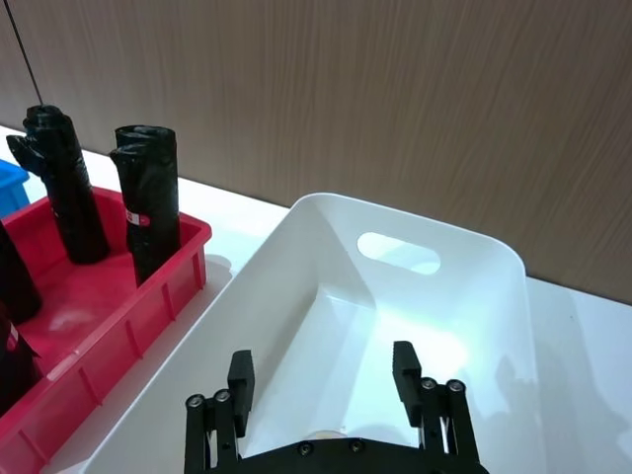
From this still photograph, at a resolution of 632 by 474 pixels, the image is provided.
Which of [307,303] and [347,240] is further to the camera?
[307,303]

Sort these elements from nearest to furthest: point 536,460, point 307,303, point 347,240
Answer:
point 536,460 → point 347,240 → point 307,303

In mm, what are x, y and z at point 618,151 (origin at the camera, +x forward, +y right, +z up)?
(368, 291, 82)

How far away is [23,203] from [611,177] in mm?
626

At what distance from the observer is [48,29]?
51.4 centimetres

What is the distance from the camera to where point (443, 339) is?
37.8 cm

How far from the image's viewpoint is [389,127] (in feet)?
1.42

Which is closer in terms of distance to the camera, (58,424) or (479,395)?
(58,424)

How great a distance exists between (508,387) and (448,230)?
0.442 ft

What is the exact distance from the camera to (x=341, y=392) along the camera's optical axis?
0.33 meters

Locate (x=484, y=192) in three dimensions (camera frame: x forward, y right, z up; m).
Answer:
(0.438, 0.192, 0.052)

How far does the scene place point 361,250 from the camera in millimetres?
379

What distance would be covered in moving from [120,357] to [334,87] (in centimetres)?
33.9

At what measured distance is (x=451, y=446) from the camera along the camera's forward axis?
4.90 inches

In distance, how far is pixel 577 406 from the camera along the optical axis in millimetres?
348

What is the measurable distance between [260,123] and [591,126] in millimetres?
354

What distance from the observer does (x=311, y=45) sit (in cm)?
41.2

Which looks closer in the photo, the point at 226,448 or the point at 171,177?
the point at 226,448

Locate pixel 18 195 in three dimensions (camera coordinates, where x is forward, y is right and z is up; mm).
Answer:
(425, -326, 47)

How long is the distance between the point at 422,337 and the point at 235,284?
205 millimetres

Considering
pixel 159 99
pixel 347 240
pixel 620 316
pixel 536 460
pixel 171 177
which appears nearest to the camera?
pixel 536 460

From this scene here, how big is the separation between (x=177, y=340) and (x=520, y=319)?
0.29 metres

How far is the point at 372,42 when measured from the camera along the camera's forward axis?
1.279 feet
